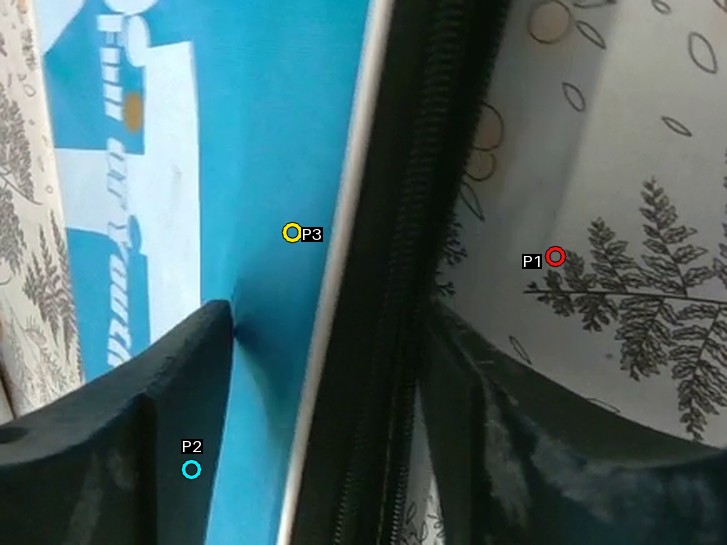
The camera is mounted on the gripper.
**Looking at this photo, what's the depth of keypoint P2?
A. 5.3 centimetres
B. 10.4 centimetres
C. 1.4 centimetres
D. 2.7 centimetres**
B

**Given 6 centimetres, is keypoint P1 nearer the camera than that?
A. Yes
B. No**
B

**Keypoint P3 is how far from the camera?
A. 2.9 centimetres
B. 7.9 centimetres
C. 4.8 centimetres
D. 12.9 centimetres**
D

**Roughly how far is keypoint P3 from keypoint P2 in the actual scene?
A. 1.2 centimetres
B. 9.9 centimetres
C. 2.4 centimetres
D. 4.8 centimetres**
D

